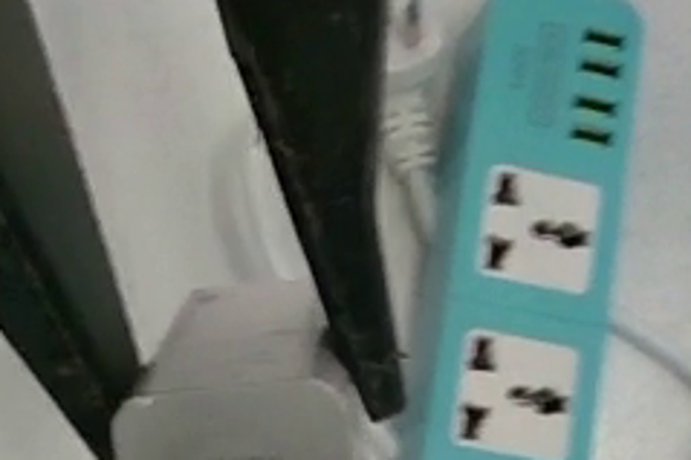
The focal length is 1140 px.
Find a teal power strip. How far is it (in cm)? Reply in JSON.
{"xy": [544, 82], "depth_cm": 33.7}
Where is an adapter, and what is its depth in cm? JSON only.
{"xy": [238, 429], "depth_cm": 13.5}
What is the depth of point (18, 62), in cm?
12.8
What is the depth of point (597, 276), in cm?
32.9
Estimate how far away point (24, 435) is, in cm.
37.8
